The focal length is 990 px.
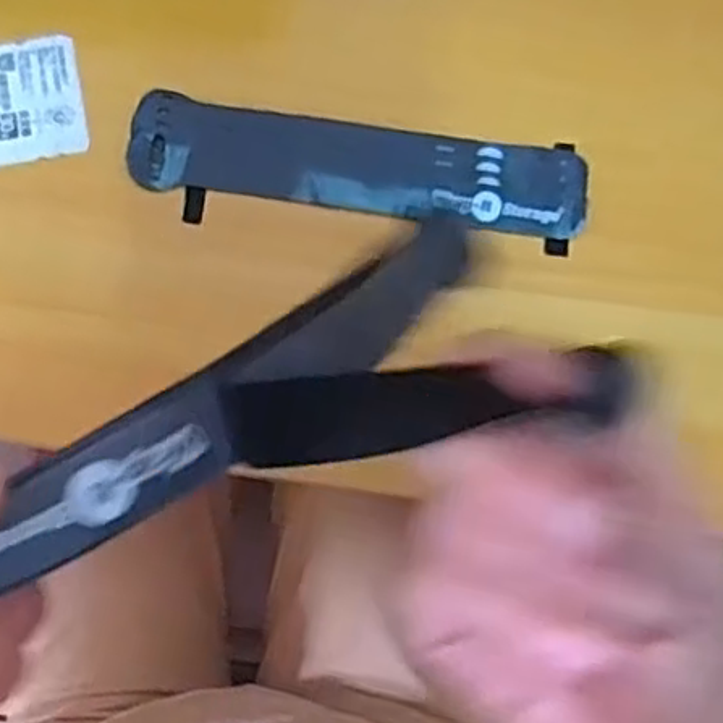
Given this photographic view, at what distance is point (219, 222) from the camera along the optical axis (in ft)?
1.428

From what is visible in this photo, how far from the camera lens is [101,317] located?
1.342 ft

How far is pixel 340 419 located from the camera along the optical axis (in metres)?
0.217

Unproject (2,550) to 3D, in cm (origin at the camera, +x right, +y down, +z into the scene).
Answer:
(-7.6, 4.0, 20.1)

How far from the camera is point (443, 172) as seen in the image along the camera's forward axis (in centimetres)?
44.4

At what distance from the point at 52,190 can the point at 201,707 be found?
239 millimetres

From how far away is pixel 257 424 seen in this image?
0.220m

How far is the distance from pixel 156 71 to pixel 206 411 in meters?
0.282

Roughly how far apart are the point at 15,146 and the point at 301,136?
5.04 inches

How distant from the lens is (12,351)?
0.400 m

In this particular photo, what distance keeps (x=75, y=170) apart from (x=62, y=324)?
2.82 inches

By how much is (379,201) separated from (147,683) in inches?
10.62

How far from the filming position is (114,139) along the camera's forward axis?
43.3 cm

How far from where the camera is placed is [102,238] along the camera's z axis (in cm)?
42.0

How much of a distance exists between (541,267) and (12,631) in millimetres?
288

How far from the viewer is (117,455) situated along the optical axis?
21.2cm

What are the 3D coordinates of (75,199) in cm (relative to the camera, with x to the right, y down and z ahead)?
(-12.6, -7.1, 42.3)

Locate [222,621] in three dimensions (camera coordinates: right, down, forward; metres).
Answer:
(-0.077, 0.143, 0.537)
